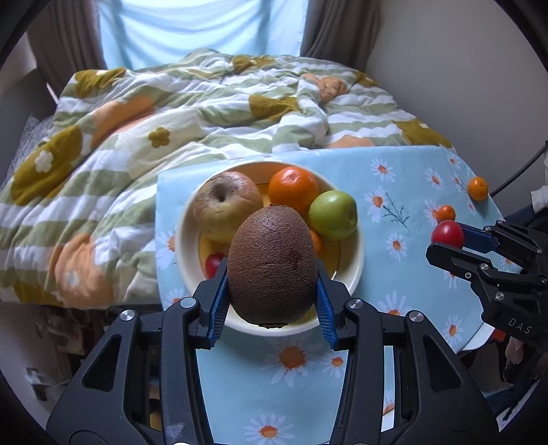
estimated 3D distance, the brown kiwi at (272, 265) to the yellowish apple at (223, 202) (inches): 4.4
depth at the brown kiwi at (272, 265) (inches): 3.6
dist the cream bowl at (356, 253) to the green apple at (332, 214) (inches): 2.2
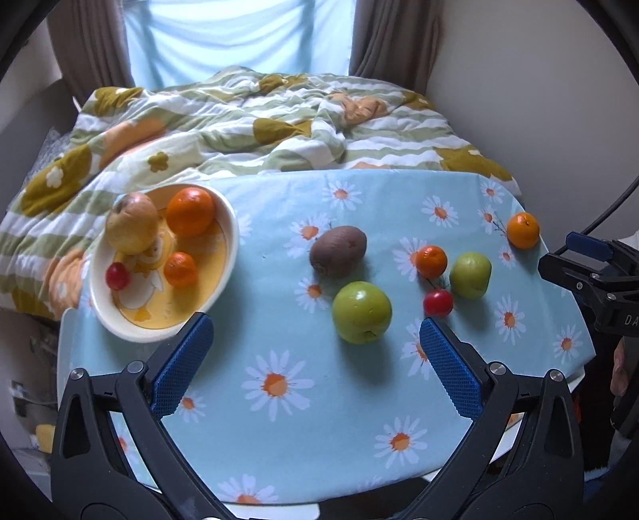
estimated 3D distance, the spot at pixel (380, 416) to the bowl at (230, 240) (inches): 9.0
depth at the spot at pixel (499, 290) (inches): 10.1
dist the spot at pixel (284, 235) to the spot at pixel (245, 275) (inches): 2.6
